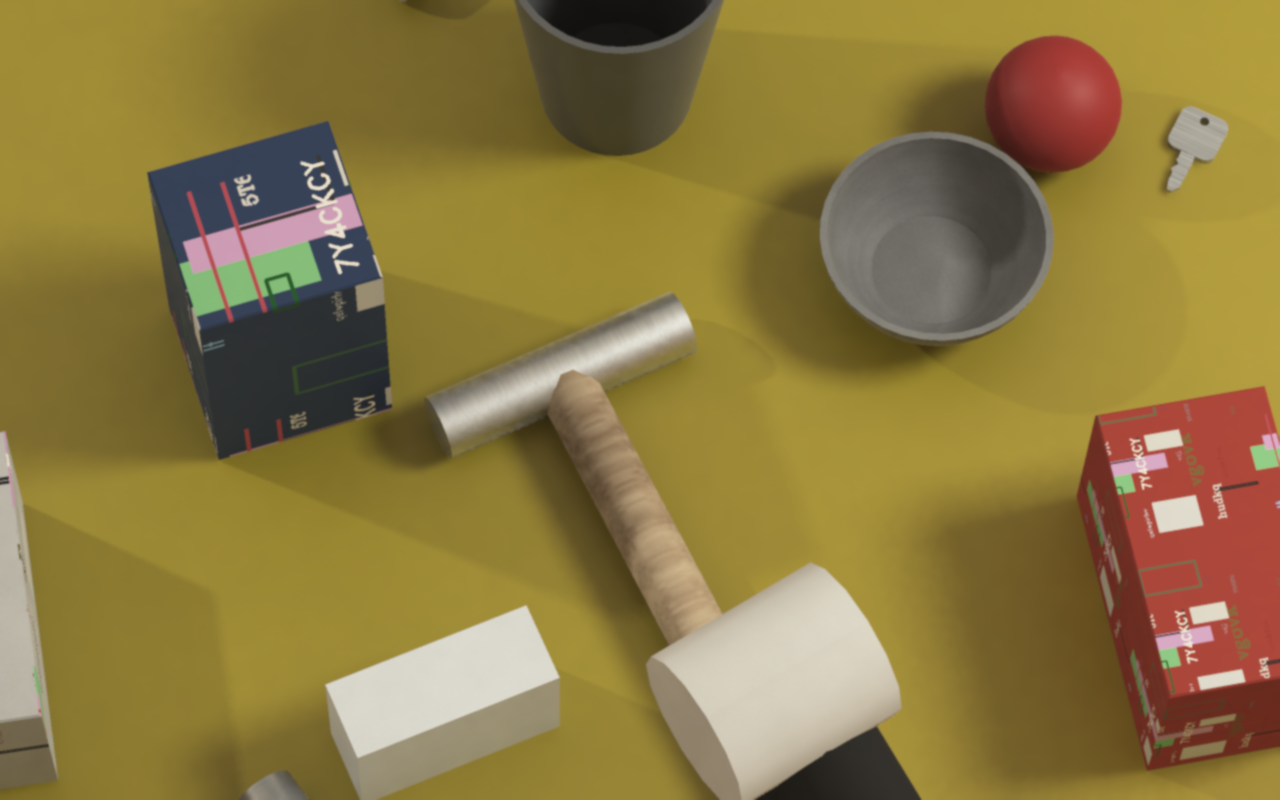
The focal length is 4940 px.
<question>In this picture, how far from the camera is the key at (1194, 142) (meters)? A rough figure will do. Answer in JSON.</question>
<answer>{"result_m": 2.1}</answer>
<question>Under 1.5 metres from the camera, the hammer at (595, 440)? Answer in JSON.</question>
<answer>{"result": false}</answer>
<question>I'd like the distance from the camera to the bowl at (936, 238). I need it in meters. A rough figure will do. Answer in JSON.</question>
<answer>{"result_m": 2.0}</answer>
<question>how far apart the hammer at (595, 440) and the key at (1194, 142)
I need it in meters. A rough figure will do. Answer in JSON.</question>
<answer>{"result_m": 0.3}</answer>
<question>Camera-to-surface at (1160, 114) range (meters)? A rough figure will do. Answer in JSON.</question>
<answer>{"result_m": 2.1}</answer>
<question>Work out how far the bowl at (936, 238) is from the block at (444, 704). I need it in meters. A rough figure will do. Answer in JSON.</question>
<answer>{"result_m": 0.3}</answer>
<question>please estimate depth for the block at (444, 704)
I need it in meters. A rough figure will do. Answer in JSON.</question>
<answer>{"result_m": 1.9}</answer>
